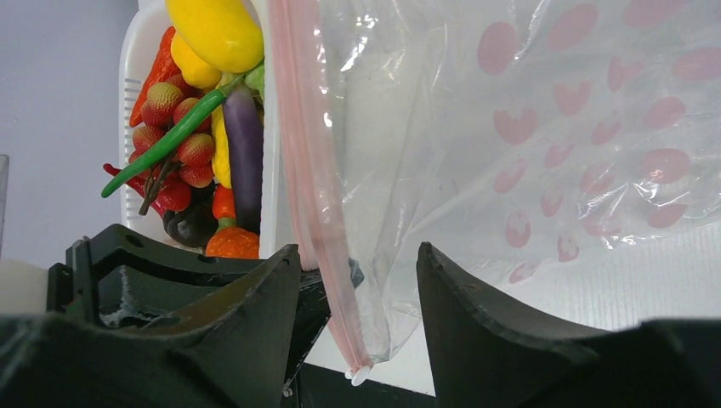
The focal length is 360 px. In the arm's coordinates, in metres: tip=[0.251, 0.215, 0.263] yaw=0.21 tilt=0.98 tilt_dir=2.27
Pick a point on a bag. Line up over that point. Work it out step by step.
Bag: at (499, 125)
Going straight down, the gripper lands at: (497, 208)
Offset right in the picture: about 0.002 m
Offset up in the picture: about 0.077 m
Picture right, in the arm's axes = (cos(yaw), sin(yaw)) = (cos(0.21), sin(0.21)) = (0.978, 0.208)
Picture up, in the arm's axes = (-sin(yaw), cos(yaw)) = (-0.208, 0.978)
Move = offset right * picture right + offset up * picture up = 0.002 * (0.978, 0.208) + 0.077 * (-0.208, 0.978) = (-0.014, 0.076) m
New position = tip + move = (0.251, 0.215) + (-0.014, 0.076) = (0.237, 0.291) m
Length of the move = sqrt((-0.014)^2 + 0.076^2) = 0.077 m
Lined up before the move (within 0.02 m)? 0.077 >= 0.02, so no
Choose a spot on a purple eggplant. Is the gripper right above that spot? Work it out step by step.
Purple eggplant: at (244, 125)
Going straight down, the gripper lands at: (497, 208)
Offset right in the picture: about -0.226 m
Offset up in the picture: about 0.084 m
Picture right, in the arm's axes = (cos(yaw), sin(yaw)) = (cos(0.21), sin(0.21)) = (0.978, 0.208)
Picture up, in the arm's axes = (-sin(yaw), cos(yaw)) = (-0.208, 0.978)
Move = offset right * picture right + offset up * picture up = -0.226 * (0.978, 0.208) + 0.084 * (-0.208, 0.978) = (-0.238, 0.035) m
New position = tip + move = (0.251, 0.215) + (-0.238, 0.035) = (0.013, 0.250) m
Length of the move = sqrt((-0.238)^2 + 0.035^2) = 0.241 m
Lined up (within 0.02 m)? 0.241 >= 0.02, so no
